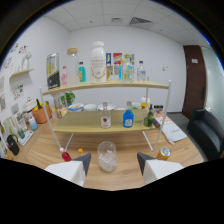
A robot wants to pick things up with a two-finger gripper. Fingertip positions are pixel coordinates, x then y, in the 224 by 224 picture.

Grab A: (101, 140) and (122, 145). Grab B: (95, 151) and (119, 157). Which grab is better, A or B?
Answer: B

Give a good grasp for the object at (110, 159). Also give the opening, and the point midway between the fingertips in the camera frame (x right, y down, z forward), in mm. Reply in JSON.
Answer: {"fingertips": [[95, 154], [118, 151]], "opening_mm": 83, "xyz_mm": [-18, 143, 283]}

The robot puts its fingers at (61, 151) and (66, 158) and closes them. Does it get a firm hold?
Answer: No

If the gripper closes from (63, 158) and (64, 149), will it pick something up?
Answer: No

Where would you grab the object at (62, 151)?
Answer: [[59, 152], [69, 155]]

